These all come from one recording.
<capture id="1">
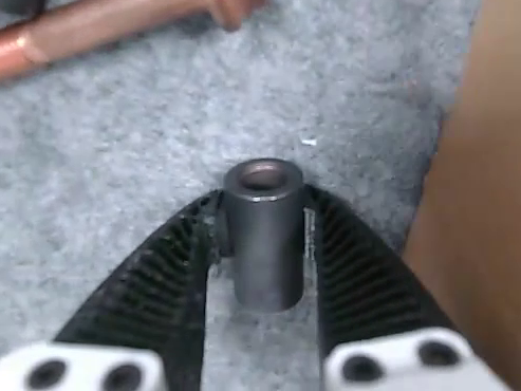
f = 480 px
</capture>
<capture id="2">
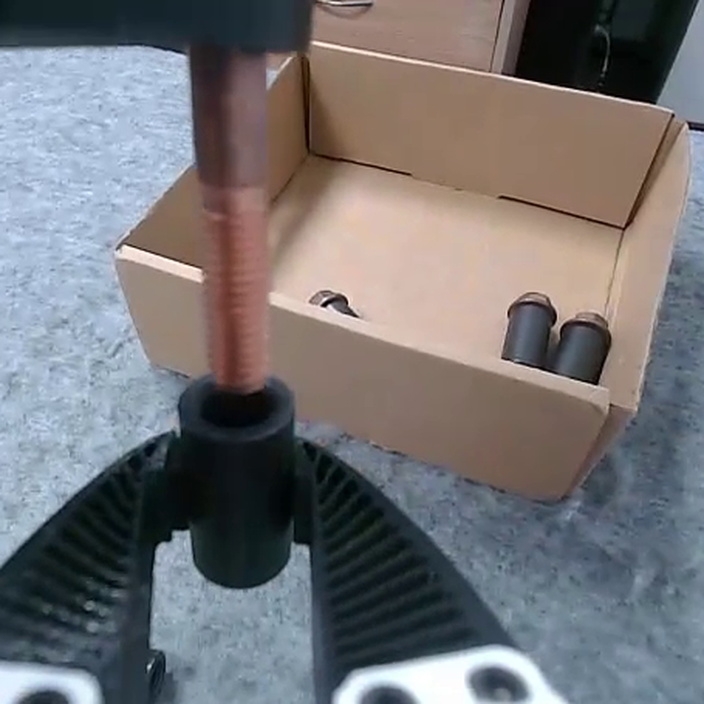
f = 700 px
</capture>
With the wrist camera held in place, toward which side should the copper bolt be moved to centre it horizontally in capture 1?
right
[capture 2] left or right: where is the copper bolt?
left
